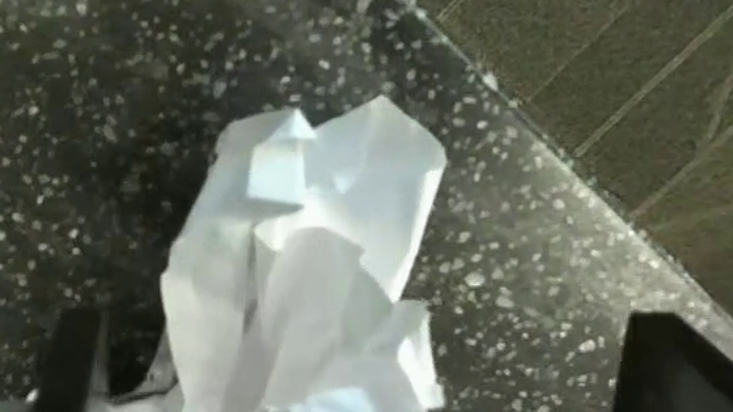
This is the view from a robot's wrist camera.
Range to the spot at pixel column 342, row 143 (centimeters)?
Maybe 18.8 centimeters.
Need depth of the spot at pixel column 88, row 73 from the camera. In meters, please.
That's 0.188 meters.
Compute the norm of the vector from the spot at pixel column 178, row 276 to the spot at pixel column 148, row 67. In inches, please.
They're about 1.8 inches apart.
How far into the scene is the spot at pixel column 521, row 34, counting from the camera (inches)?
43.1 inches from the camera.
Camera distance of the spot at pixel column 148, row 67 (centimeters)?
The spot at pixel column 148, row 67 sits about 19.0 centimeters away.
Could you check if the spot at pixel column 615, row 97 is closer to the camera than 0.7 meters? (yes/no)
No.
